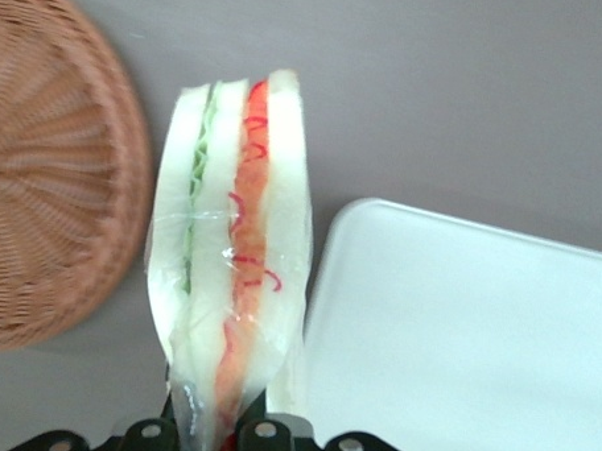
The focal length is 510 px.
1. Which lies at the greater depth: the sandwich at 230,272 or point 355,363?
point 355,363
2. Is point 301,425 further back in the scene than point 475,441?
no
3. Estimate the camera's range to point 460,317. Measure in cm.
around 45.0 cm
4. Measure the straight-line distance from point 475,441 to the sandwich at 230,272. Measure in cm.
around 42.1 cm
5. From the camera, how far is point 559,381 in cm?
around 46.8 cm
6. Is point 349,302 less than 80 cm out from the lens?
yes
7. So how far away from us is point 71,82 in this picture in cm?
around 37.7 cm
